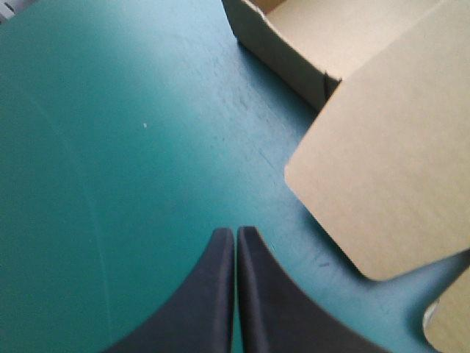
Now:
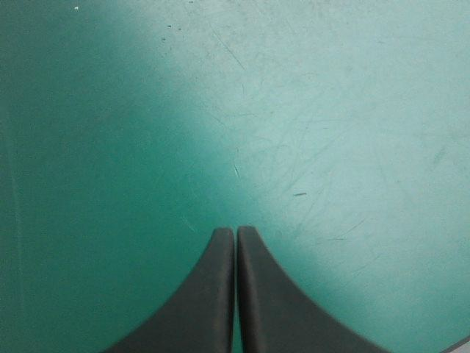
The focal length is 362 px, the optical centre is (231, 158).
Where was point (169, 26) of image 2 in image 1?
[215, 138]
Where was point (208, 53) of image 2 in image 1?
[246, 157]
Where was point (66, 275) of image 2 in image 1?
hidden
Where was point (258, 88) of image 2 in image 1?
[285, 183]
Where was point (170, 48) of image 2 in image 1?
[217, 154]
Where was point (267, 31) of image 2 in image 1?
[289, 139]
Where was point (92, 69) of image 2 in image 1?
[160, 171]
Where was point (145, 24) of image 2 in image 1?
[197, 136]
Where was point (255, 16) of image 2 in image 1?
[279, 128]
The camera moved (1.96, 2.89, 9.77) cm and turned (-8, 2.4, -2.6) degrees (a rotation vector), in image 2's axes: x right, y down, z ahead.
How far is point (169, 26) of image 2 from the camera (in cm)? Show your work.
Same point in image 1: (215, 138)
Lens distortion: small
With the camera's turn undone = (215, 138) rotated by (8, -2.4, 2.6) degrees = (201, 85)
Disparity in y = 85 - 26 = 59 px
Pixels from centre = 85 - 158 = -73 px
Depth = (focal length × move down - pixels from centre × move ahead) / disparity = (362 × 2.89 - (-73) × 9.77) / 59 = (1046.18 - (-713.21)) / 59 = 1759.39 / 59 = 29.8 cm
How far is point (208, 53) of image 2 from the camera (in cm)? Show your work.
Same point in image 1: (246, 157)
Lens distortion: small
With the camera's turn undone = (246, 157) rotated by (8, -2.4, 2.6) degrees = (232, 106)
Disparity in y = 106 - 53 = 53 px
Pixels from centre = 106 - 158 = -52 px
Depth = (focal length × move down - pixels from centre × move ahead) / disparity = (362 × 2.89 - (-52) × 9.77) / 53 = (1046.18 - (-508.04)) / 53 = 1554.22 / 53 = 29.3 cm
